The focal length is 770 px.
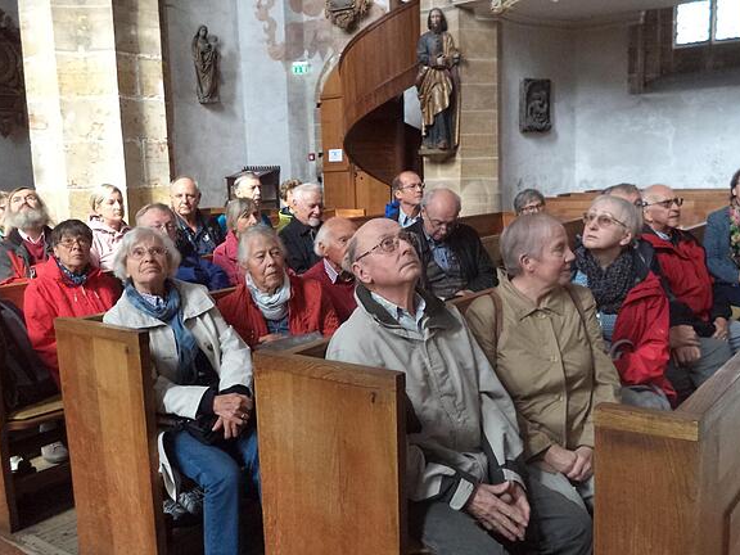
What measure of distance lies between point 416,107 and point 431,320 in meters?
9.83

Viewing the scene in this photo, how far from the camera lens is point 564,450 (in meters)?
2.16

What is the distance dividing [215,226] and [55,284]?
1905mm

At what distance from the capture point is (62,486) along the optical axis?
3.24m

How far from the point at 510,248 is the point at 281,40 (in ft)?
36.8

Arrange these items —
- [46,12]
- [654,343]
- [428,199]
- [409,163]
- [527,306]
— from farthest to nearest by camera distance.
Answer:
1. [409,163]
2. [46,12]
3. [428,199]
4. [654,343]
5. [527,306]

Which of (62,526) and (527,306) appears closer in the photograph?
(527,306)

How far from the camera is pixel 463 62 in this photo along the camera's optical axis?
27.7 feet

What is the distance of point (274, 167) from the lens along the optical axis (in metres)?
12.4

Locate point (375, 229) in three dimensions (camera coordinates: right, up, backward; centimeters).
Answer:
(2, 14, -220)

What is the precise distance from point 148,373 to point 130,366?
0.05 metres

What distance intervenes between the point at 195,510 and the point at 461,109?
673cm

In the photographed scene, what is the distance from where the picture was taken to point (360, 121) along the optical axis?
10.4 m

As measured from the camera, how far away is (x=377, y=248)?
2164 mm

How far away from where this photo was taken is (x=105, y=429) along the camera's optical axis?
231cm

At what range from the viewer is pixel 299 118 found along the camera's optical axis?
13000mm

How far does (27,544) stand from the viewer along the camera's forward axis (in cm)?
273

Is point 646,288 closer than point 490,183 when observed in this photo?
Yes

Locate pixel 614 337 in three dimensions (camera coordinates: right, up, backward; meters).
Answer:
(0.90, -0.22, -2.85)

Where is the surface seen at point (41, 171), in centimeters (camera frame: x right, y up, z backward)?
(-252, 81, -591)

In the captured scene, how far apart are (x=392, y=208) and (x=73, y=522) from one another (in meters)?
2.96

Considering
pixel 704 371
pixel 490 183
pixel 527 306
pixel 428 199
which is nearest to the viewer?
pixel 527 306

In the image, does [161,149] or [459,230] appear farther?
[161,149]
